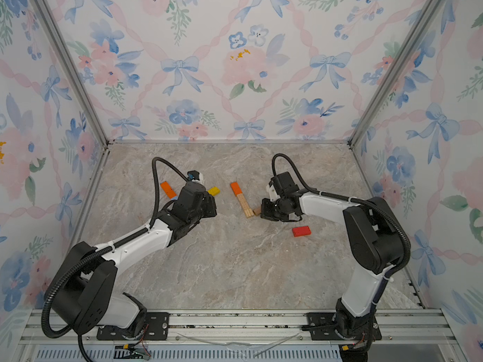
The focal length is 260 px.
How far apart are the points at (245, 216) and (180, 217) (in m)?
0.385
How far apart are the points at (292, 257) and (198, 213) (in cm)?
39.0
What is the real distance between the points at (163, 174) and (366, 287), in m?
0.807
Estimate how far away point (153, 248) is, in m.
0.570
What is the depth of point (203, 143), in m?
1.236
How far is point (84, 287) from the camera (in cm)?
46.1
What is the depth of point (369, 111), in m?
1.107
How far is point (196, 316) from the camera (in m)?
0.789
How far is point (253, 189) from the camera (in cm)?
107.0
